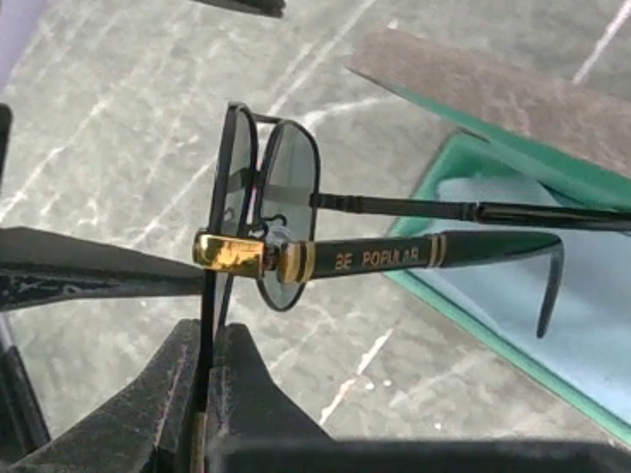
In this image, the depth of the spot at (182, 69) is roughly 470 mm.
In this image, the depth of the spot at (369, 2) is roughly 371 mm.
In this image, the depth of the spot at (198, 415) is roughly 97 mm.
In this image, the depth of the spot at (441, 127) is roughly 322 mm.
In this image, the depth of the spot at (88, 311) is roughly 475 mm.
In this image, the depth of the spot at (528, 424) is roughly 263 mm.
